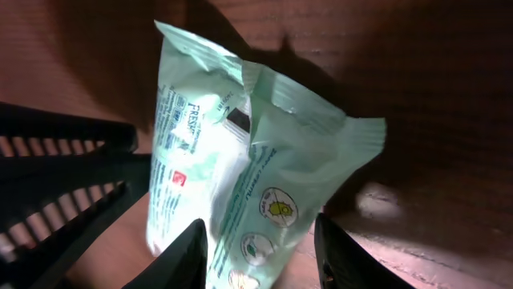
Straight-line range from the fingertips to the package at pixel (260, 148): 36 millimeters.
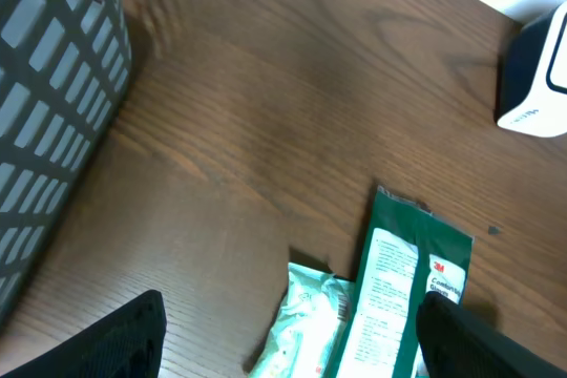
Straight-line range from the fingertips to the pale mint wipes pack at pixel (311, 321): 219 millimeters.
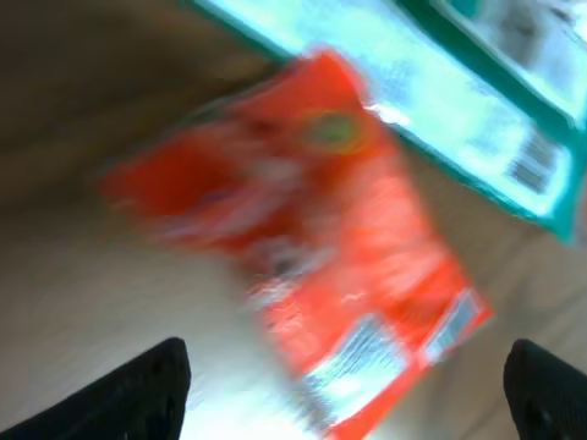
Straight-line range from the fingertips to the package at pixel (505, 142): 179 millimeters.
